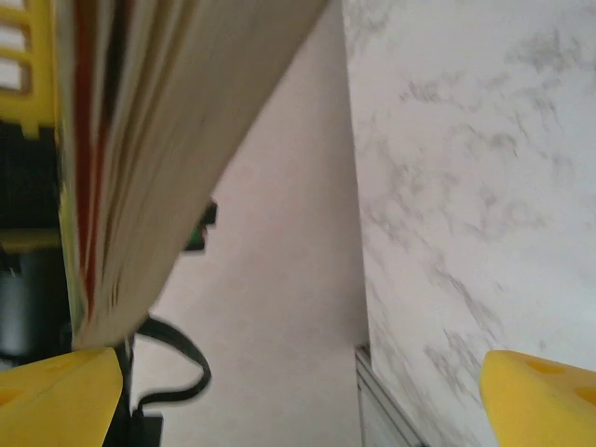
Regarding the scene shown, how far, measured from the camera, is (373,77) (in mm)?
415

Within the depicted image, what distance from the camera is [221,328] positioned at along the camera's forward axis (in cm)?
56.5

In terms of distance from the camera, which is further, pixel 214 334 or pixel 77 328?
pixel 214 334

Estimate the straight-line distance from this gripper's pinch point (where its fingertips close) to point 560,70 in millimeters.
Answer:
208

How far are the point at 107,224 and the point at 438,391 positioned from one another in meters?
0.39

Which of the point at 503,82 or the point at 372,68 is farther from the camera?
the point at 372,68

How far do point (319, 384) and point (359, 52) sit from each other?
0.51 metres

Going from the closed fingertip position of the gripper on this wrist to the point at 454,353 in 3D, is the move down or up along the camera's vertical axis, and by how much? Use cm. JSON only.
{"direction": "down", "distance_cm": 8.3}

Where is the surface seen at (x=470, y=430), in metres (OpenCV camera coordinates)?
(0.152, 0.184, 0.320)

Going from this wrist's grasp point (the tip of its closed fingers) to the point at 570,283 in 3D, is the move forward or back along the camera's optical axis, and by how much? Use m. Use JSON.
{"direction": "forward", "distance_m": 0.111}

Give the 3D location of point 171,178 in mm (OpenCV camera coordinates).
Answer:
(-26, -9, 74)

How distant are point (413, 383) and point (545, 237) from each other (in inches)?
10.66

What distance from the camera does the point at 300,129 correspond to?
55.5cm

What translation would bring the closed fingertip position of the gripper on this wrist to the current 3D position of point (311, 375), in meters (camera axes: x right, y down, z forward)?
(0.019, 0.219, 0.513)

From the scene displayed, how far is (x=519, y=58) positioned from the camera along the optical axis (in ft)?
0.71

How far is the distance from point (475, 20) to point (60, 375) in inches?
11.70

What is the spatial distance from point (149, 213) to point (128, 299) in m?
0.03

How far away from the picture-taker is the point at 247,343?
576 mm

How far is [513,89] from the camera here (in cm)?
22.5

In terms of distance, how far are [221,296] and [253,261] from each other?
74mm

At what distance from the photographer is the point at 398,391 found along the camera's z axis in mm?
465

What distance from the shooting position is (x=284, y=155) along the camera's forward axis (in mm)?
555

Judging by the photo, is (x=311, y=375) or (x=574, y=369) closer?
(x=574, y=369)

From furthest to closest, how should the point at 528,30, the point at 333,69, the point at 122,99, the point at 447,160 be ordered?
the point at 333,69
the point at 447,160
the point at 528,30
the point at 122,99

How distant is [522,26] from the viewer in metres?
0.21

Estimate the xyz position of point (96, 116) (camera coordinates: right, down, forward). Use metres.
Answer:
(-0.035, -0.019, 0.063)

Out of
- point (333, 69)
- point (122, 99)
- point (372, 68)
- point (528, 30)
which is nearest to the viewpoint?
point (122, 99)
